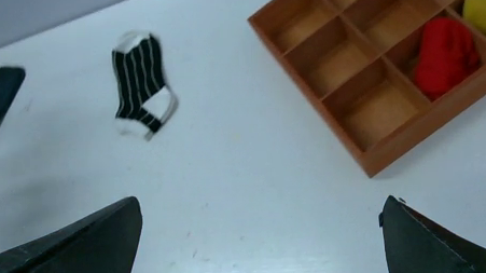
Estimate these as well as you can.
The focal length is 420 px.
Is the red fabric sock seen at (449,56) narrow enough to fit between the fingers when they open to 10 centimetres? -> Yes.
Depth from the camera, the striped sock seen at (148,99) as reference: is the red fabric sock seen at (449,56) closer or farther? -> Closer.
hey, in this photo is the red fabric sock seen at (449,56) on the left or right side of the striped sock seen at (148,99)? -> Right.
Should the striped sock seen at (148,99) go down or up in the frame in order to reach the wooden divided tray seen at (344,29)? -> Up.
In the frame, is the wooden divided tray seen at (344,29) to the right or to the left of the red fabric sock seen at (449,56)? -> Left.
